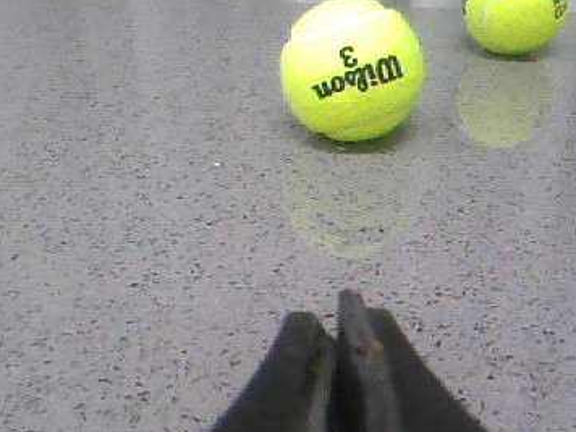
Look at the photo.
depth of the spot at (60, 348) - 24.2 centimetres
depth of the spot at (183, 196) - 33.0 centimetres
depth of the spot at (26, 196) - 33.1 centimetres
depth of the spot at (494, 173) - 34.7 centimetres
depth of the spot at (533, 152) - 36.9 centimetres
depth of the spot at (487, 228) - 30.4 centimetres
